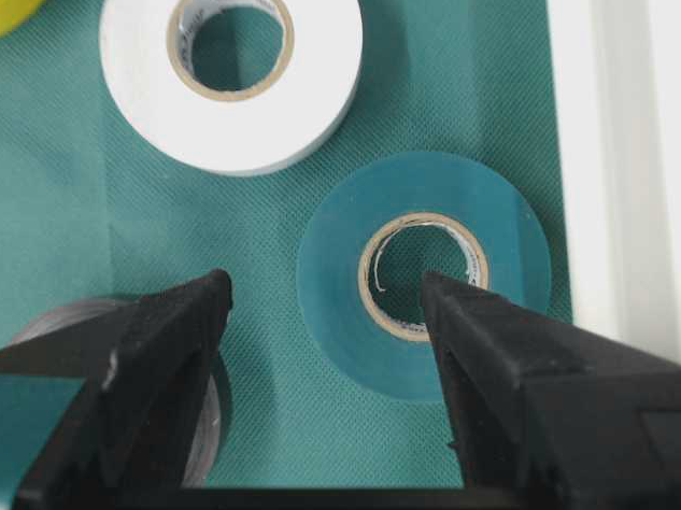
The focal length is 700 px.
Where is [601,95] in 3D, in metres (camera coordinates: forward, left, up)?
(0.211, -0.078, 0.048)

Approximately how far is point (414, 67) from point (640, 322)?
104mm

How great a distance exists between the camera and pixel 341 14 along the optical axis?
0.20 m

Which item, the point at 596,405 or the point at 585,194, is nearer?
the point at 596,405

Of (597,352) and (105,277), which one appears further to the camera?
(105,277)

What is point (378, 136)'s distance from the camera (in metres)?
0.22

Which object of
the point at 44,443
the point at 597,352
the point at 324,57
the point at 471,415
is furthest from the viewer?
the point at 324,57

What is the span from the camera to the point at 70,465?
8.2 cm

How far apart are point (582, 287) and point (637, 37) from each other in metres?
0.09

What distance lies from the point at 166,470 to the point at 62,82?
0.15 m

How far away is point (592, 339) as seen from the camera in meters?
0.10

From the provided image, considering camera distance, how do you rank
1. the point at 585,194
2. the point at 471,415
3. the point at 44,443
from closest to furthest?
the point at 44,443 → the point at 471,415 → the point at 585,194

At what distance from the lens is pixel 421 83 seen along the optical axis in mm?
217

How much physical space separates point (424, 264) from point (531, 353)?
0.12 m

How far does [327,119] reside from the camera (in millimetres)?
199

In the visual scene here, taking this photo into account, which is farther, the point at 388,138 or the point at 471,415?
the point at 388,138

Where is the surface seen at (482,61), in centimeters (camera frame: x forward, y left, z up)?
(21.7, -4.4, 5.9)

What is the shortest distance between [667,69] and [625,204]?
0.04 m

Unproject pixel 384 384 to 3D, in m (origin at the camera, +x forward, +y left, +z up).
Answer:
(0.200, -0.013, -0.037)

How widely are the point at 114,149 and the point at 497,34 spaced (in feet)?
0.41

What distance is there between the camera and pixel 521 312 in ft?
0.39

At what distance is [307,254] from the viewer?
203mm

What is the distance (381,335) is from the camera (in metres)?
0.20
